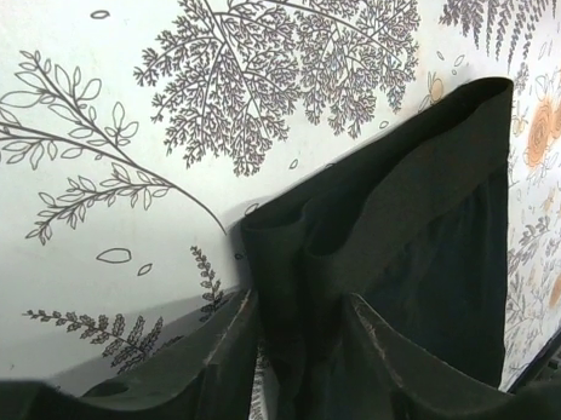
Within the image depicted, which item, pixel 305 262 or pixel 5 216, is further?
pixel 305 262

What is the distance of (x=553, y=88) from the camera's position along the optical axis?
1.031 ft

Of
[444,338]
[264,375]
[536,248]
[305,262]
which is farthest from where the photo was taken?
[536,248]

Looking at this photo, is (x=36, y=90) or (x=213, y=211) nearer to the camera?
(x=36, y=90)

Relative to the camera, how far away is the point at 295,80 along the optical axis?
0.147m

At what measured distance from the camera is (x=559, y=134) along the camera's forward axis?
34.7 cm

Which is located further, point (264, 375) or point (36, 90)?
point (264, 375)

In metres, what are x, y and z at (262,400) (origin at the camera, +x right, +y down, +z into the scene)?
(-0.007, 0.068, 0.167)

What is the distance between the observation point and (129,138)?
113 millimetres

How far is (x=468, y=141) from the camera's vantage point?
0.200 meters

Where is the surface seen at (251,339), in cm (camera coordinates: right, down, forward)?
(-0.8, 3.7, 13.5)

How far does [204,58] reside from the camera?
12.3 centimetres

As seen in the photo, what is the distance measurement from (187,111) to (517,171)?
25.1 cm

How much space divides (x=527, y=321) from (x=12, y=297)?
420 mm

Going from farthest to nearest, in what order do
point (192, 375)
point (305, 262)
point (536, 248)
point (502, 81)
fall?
point (536, 248) > point (502, 81) > point (305, 262) > point (192, 375)

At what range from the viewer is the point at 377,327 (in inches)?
4.22

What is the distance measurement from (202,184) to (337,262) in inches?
1.84

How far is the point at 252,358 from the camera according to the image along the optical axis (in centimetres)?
13.6

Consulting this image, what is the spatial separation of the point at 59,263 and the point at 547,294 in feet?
1.487

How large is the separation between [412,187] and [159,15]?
108 millimetres

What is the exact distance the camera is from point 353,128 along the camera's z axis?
0.171 m

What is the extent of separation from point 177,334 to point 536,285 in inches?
14.41

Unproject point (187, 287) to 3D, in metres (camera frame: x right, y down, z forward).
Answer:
(-0.026, 0.022, 0.133)
